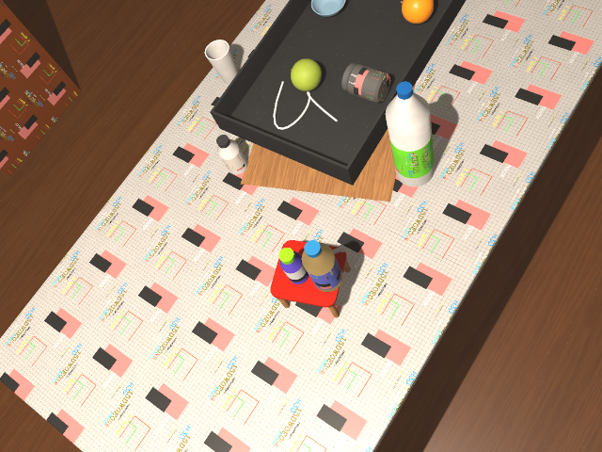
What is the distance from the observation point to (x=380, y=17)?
1680mm

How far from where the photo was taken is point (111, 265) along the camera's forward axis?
1547mm

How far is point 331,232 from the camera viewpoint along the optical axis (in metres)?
1.45

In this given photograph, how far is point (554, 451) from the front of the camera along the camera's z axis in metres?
1.72

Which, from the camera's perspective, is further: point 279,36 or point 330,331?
point 279,36

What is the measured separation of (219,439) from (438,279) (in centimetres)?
56.5

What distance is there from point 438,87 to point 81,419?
3.706 ft

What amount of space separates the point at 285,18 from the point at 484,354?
3.641 ft

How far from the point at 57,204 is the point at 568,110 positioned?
73.32 inches

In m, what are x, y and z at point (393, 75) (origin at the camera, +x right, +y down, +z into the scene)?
(0.232, -0.376, 1.591)

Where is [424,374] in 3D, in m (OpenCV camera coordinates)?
(0.366, 0.439, 1.882)

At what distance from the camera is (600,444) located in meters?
1.70

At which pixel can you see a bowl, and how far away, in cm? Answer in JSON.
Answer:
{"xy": [327, 7], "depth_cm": 173.1}

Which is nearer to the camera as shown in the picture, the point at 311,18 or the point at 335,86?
the point at 335,86

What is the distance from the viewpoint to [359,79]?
152.2 centimetres

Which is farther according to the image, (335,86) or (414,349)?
(335,86)

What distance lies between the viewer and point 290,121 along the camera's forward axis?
160.3 cm

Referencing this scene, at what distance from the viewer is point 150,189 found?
161.5 cm
